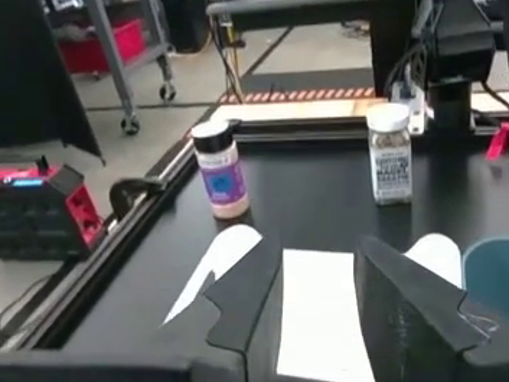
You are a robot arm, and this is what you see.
the white-capped jar at pixel (390,116) distance (gripper tips) = 41.0 cm
